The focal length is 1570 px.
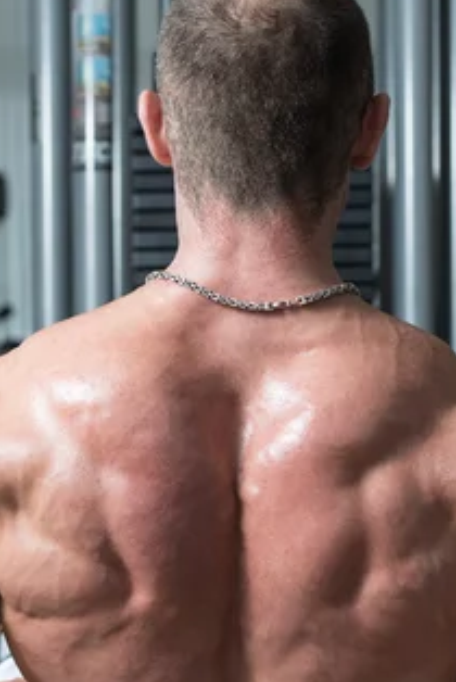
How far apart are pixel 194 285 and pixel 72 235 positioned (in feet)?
6.09

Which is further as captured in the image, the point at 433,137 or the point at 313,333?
the point at 433,137

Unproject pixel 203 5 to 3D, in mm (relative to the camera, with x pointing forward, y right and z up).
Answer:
(1173, -18, 245)

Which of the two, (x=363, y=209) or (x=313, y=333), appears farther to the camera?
(x=363, y=209)

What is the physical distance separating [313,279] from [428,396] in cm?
13

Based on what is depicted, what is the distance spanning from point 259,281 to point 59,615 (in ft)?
0.93

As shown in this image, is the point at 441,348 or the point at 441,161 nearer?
the point at 441,348

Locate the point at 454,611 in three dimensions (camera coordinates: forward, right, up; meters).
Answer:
(1.13, 0.17, -0.20)

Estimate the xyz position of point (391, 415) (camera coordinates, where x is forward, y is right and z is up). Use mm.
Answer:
(1112, 116, -53)

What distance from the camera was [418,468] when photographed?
110 centimetres

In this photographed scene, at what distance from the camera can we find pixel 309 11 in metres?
1.16

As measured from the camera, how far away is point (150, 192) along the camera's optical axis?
115 inches

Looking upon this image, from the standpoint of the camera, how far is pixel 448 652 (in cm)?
116

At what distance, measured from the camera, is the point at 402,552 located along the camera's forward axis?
1.11m

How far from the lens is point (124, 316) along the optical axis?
115cm

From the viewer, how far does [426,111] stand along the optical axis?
2.98m

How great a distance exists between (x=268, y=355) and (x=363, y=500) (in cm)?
13

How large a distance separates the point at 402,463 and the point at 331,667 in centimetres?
16

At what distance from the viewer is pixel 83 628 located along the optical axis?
113 centimetres

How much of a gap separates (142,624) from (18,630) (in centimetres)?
10

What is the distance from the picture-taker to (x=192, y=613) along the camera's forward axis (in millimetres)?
1116
